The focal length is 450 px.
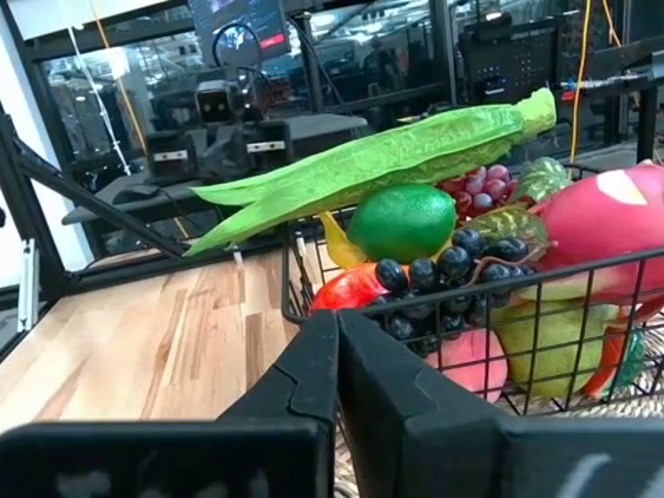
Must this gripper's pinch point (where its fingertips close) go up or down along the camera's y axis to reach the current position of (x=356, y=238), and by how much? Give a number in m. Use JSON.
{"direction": "up", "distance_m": 0.027}

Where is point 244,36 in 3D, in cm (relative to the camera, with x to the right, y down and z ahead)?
(-22.6, -54.2, 112.3)

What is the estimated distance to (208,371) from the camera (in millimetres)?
441

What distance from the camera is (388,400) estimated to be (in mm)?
65

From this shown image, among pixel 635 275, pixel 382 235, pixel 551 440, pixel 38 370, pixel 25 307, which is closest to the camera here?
pixel 551 440

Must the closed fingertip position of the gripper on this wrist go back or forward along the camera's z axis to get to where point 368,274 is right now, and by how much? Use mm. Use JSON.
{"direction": "forward", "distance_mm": 201}

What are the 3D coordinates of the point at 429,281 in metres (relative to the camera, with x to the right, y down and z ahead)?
(0.057, 0.019, 0.273)

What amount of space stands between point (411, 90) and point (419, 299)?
3.70 m

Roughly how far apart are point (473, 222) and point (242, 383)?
0.831 feet

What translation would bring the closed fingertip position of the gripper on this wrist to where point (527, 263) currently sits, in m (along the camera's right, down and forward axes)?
(0.118, -0.009, 0.176)

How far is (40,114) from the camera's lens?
126.71 inches

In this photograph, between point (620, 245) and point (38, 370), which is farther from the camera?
point (38, 370)

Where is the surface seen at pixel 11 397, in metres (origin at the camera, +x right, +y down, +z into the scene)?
(-0.340, 0.158, 0.446)

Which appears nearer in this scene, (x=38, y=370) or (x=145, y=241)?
(x=38, y=370)

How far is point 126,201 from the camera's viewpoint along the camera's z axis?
3.372 ft

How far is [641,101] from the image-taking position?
107.56 inches

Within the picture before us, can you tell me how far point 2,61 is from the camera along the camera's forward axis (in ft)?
9.57

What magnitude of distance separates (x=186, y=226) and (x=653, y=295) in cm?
97.6

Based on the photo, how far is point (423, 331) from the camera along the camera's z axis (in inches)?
10.62

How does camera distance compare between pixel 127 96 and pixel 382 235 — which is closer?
pixel 382 235

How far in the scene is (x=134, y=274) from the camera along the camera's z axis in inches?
28.13

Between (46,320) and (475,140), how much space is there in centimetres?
61.8

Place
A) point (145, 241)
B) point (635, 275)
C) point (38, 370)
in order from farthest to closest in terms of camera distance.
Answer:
point (145, 241) → point (38, 370) → point (635, 275)

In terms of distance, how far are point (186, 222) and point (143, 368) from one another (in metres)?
0.66

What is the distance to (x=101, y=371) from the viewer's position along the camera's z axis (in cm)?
46.8

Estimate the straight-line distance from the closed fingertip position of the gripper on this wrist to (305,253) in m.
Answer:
0.58

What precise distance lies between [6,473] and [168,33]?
3736 mm
